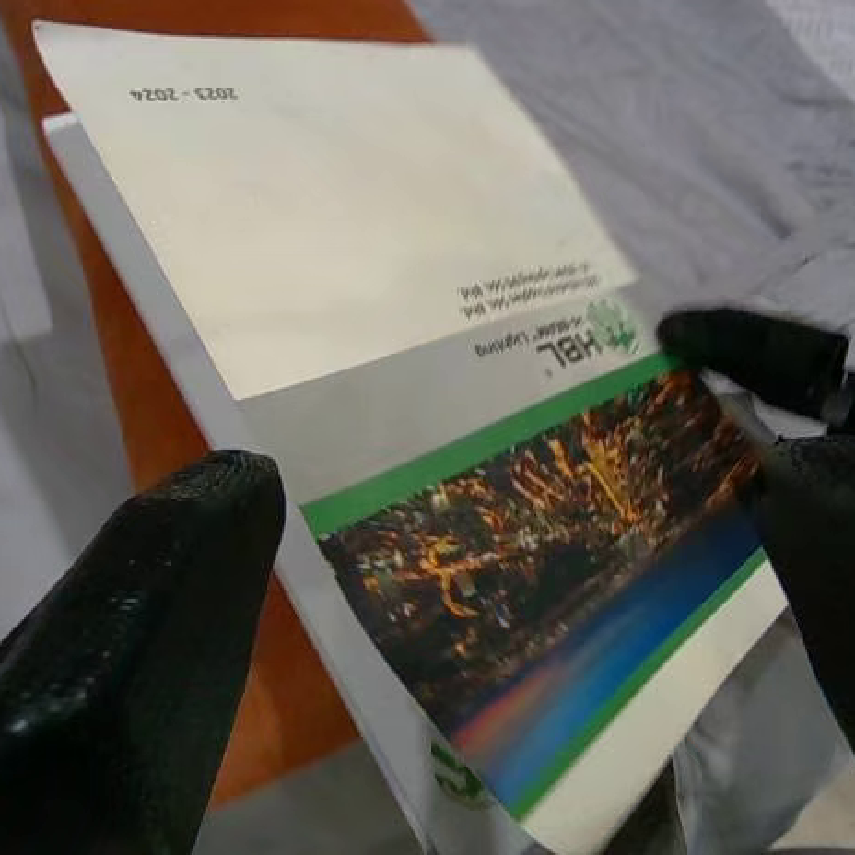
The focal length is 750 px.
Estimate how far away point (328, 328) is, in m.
0.231
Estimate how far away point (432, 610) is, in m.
0.199
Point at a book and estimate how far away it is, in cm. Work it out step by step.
Position in the image: (386, 297)
Edge pixels: (263, 38), (654, 776)
Span in pixels = sqrt((654 - 263)^2 + (776 - 38)^2) = 835 px
Real span ≈ 28.6 cm
Depth = focal length * real span / span in pixels = 750 * 28.6 / 835 = 25.7 cm
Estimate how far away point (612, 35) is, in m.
0.617
